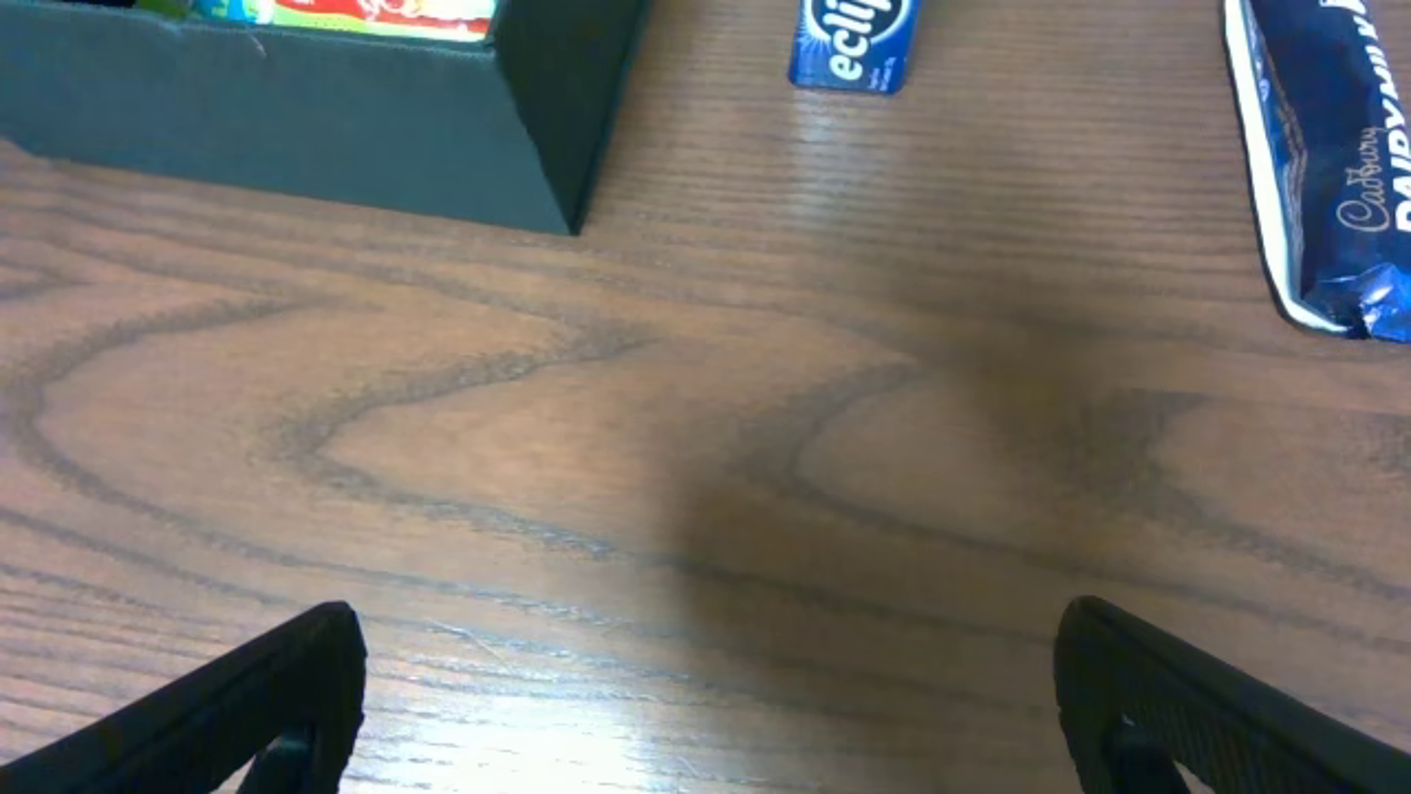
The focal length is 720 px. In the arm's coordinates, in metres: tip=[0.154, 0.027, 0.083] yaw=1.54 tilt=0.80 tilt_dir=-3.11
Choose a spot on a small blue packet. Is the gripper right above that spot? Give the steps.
Small blue packet: at (865, 69)
Going straight down, the gripper lands at: (721, 663)
Offset right in the picture ≈ 0.047 m
Offset up in the picture ≈ 0.182 m
Picture right, in the arm's axes = (cos(yaw), sin(yaw)) = (cos(1.54), sin(1.54)) = (0.031, 1.000)
Picture up, in the arm's axes = (-sin(yaw), cos(yaw)) = (-1.000, 0.031)
Move = offset right × picture right + offset up × picture up = 0.047 × (0.031, 1.000) + 0.182 × (-1.000, 0.031) = (-0.181, 0.053) m
New position = tip + move = (0.154, 0.027) + (-0.181, 0.053) = (-0.027, 0.080) m
Length of the move = √((-0.181)² + 0.053²) = 0.189 m
Lined up (within 0.02 m)? 0.189 ≥ 0.02, so no
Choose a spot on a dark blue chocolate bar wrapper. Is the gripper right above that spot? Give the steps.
Dark blue chocolate bar wrapper: at (1310, 69)
Going straight down, the gripper lands at: (721, 663)
Offset right in the picture ≈ 0.178 m
Offset up in the picture ≈ 0.169 m
Picture right, in the arm's axes = (cos(yaw), sin(yaw)) = (cos(1.54), sin(1.54)) = (0.031, 1.000)
Picture up, in the arm's axes = (-sin(yaw), cos(yaw)) = (-1.000, 0.031)
Move = offset right × picture right + offset up × picture up = 0.178 × (0.031, 1.000) + 0.169 × (-1.000, 0.031) = (-0.163, 0.183) m
New position = tip + move = (0.154, 0.027) + (-0.163, 0.183) = (-0.009, 0.210) m
Length of the move = √((-0.163)² + 0.183²) = 0.245 m
Lined up (within 0.02 m)? 0.245 ≥ 0.02, so no
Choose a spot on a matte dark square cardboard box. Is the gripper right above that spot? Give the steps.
Matte dark square cardboard box: at (437, 129)
Going straight down, the gripper lands at: (721, 663)
Offset right in the picture ≈ -0.074 m
Offset up in the picture ≈ 0.132 m
Picture right, in the arm's axes = (cos(yaw), sin(yaw)) = (cos(1.54), sin(1.54)) = (0.031, 1.000)
Picture up, in the arm's axes = (-sin(yaw), cos(yaw)) = (-1.000, 0.031)
Move = offset right × picture right + offset up × picture up = -0.074 × (0.031, 1.000) + 0.132 × (-1.000, 0.031) = (-0.134, -0.070) m
New position = tip + move = (0.154, 0.027) + (-0.134, -0.070) = (0.020, -0.043) m
Length of the move = √((-0.134)² + (-0.070)²) = 0.151 m
Lined up (within 0.02 m)? 0.151 ≥ 0.02, so no
